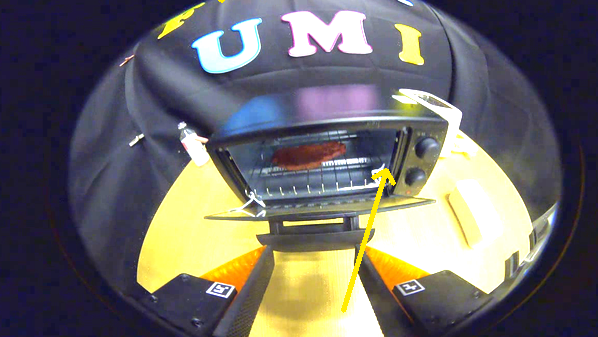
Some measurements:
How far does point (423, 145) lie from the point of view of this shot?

18.5 centimeters

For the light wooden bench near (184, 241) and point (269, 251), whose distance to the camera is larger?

The light wooden bench near (184, 241)

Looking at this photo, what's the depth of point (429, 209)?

25.1 centimeters

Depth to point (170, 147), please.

76.0 centimeters

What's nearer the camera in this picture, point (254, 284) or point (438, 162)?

Point (254, 284)

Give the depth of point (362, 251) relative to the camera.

11.9 centimeters

